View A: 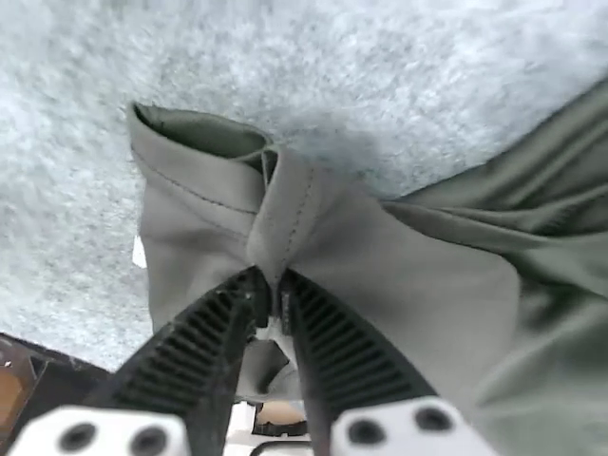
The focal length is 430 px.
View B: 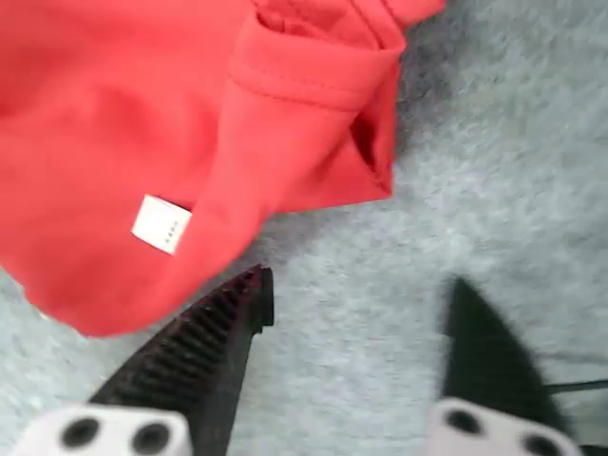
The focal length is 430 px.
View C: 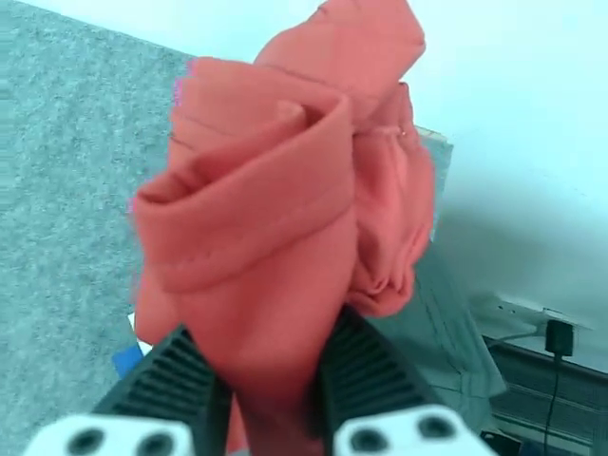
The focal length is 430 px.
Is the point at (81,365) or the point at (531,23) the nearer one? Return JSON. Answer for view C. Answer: {"result": "point at (81,365)"}
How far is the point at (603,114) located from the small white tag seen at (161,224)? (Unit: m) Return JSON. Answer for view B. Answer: {"result_m": 0.170}
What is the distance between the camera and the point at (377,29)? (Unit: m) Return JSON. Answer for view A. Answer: {"result_m": 0.115}
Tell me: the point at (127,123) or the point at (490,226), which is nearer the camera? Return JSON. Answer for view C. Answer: {"result": "point at (127,123)"}
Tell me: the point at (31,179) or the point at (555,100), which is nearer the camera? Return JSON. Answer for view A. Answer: {"result": "point at (555,100)"}
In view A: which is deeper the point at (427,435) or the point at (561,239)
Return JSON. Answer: {"result": "point at (561,239)"}
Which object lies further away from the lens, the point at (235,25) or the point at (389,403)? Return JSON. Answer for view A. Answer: {"result": "point at (235,25)"}
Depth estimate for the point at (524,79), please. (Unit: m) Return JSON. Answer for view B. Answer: {"result_m": 0.148}
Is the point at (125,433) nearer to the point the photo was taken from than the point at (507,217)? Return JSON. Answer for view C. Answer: {"result": true}
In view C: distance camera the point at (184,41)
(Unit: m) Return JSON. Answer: {"result_m": 0.356}
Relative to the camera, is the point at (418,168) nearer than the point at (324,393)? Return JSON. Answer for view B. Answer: {"result": true}
